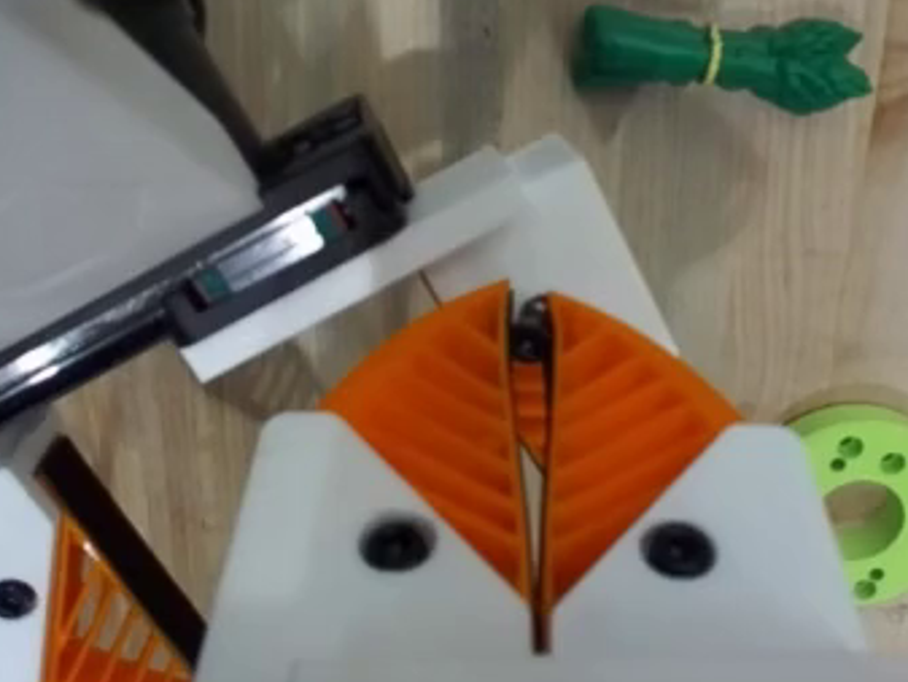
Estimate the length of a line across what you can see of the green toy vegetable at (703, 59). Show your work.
Physical size: about 10.0 cm
Endpoints: (578, 52), (863, 70)
Size in the image = sqrt((863 - 578)^2 + (70 - 52)^2) = 286 px
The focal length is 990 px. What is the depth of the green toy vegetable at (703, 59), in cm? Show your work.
Depth = focal length * physical size / size in the image = 990 * 10.0 / 286 = 34.6 cm
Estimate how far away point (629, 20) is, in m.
0.338
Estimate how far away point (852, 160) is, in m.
0.371
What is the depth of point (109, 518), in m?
0.227
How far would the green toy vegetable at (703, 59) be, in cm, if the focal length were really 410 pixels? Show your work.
Depth = focal length * physical size / size in the image = 410 * 10.0 / 286 = 14.3 cm
